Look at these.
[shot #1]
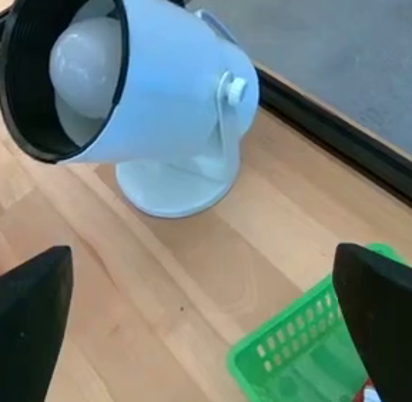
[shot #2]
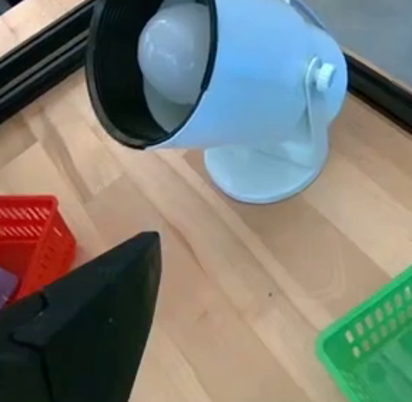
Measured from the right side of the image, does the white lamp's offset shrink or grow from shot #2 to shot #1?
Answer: Grow.
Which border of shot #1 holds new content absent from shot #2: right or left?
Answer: Right.
